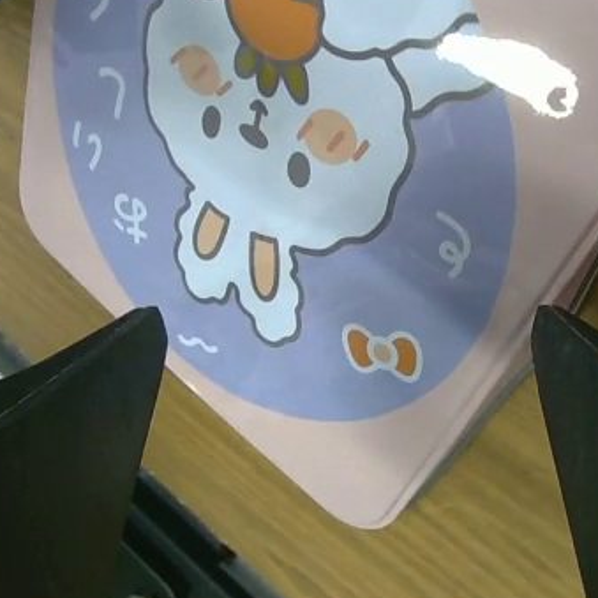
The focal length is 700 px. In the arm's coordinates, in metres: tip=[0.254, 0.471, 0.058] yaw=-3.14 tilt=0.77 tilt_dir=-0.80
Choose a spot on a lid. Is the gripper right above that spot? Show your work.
Lid: pixel (362, 89)
Spot straight below the gripper: (415, 278)
Offset right in the picture ≈ -0.013 m
Offset up in the picture ≈ 0.045 m
Picture right, in the arm's axes = (cos(yaw), sin(yaw)) = (cos(-3.14), sin(-3.14)) = (-1.000, -0.002)
Picture up, in the arm's axes = (-sin(yaw), cos(yaw)) = (0.002, -1.000)
Move = offset right × picture right + offset up × picture up = -0.013 × (-1.000, -0.002) + 0.045 × (0.002, -1.000) = (0.013, -0.045) m
Target = tip + move = (0.254, 0.471) + (0.013, -0.045) = (0.267, 0.426) m
Length of the move = √(0.013² + (-0.045)²) = 0.047 m
Lined up (within 0.02 m)? 0.047 ≥ 0.02, so no
